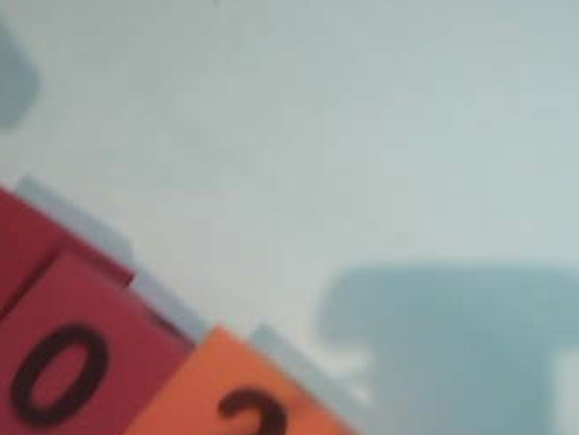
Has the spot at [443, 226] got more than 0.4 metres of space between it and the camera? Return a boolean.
false
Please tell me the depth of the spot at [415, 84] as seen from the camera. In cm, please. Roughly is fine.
Somewhere near 28 centimetres.
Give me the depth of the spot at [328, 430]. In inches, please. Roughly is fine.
Somewhere near 8 inches.
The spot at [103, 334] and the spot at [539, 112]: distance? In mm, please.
Straight line: 156 millimetres.
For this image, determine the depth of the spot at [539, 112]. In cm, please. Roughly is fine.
Maybe 26 centimetres.
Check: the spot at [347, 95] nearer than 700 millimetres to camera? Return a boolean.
true
